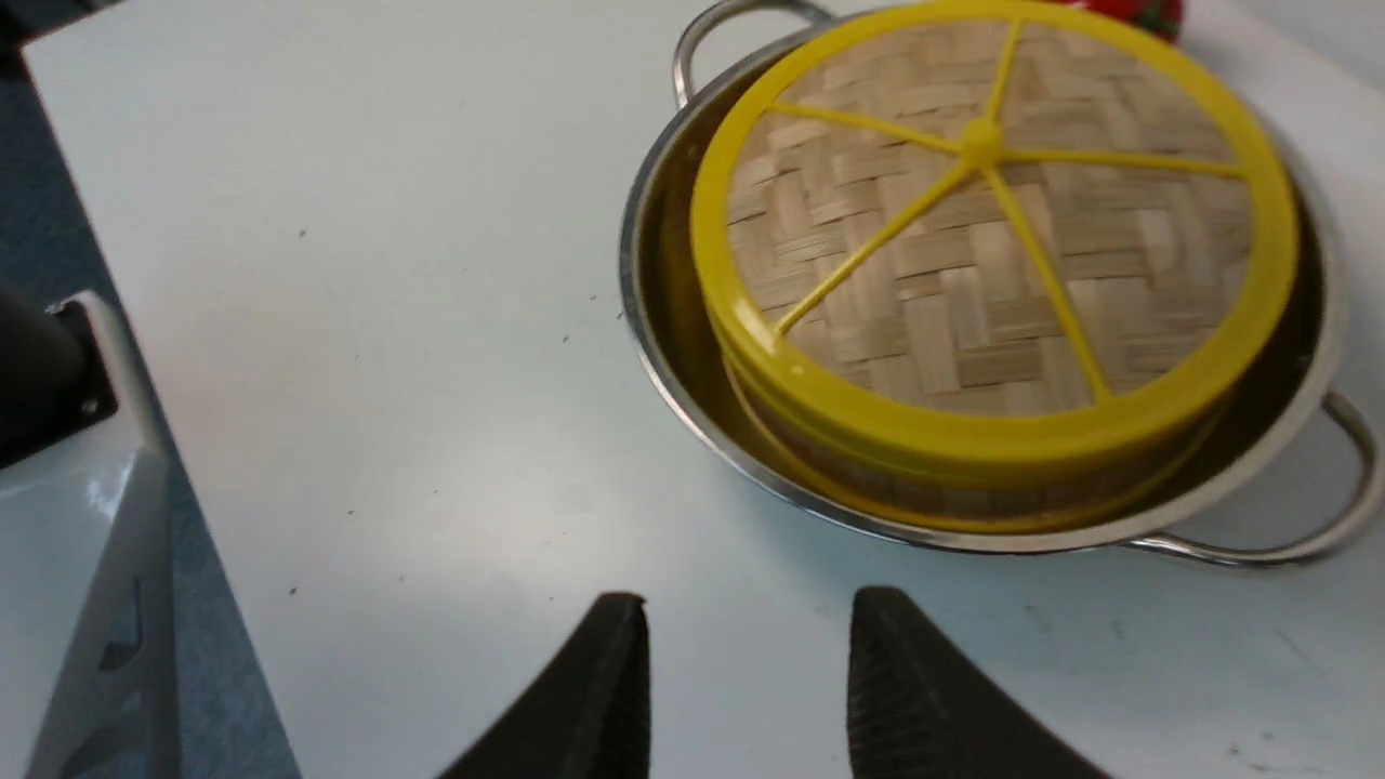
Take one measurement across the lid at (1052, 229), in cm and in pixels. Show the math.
True size ≈ 22.0 cm
Opposite edges: (704, 287), (1289, 190)
Size in the image = sqrt((1289 - 704)^2 + (287 - 190)^2) = 593 px
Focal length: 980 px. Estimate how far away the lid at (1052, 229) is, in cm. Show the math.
Distance from the camera = focal length * true size / size in the image = 980 * 22.0 / 593 = 36.4 cm
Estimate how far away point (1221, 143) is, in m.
0.379
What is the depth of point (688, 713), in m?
0.386
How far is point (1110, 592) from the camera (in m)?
0.391
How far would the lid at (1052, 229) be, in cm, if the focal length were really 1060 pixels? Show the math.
Distance from the camera = focal length * true size / size in the image = 1060 * 22.0 / 593 = 39.3 cm
